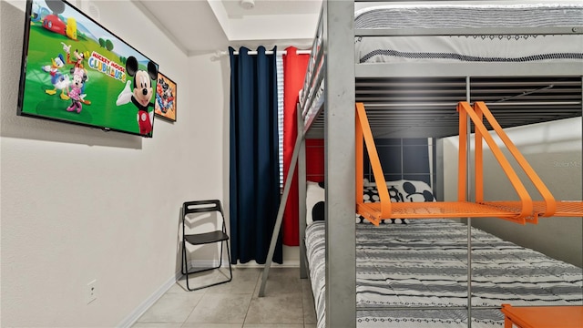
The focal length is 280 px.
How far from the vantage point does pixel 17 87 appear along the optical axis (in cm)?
121

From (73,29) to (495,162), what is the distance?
3206 millimetres

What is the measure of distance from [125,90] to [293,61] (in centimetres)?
165

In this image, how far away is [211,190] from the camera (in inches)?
117

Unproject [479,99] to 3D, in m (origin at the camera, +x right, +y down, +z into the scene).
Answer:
(0.80, -0.27, 1.19)

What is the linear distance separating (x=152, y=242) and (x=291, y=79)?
1966 millimetres

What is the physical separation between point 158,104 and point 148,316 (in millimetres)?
1628

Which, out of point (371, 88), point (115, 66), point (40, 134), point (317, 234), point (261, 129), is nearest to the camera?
point (371, 88)

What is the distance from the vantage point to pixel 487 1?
2.53 metres

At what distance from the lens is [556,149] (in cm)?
198

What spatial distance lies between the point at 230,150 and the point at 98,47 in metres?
1.52

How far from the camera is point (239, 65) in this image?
2871mm

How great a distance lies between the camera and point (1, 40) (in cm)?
113

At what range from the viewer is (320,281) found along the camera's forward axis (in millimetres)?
1325

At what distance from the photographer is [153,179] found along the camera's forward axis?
226 centimetres

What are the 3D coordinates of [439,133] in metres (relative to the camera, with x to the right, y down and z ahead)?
(1.46, -0.30, 2.75)

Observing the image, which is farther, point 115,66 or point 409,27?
point 115,66

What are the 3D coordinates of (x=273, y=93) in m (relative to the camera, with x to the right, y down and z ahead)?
(-0.18, -0.73, 2.87)

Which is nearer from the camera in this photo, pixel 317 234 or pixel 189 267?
pixel 317 234

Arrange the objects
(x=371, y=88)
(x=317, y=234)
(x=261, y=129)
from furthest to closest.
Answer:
(x=261, y=129), (x=317, y=234), (x=371, y=88)

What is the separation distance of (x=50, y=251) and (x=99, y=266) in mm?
372

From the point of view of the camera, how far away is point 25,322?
1.19 metres

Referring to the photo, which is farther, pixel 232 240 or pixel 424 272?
pixel 232 240
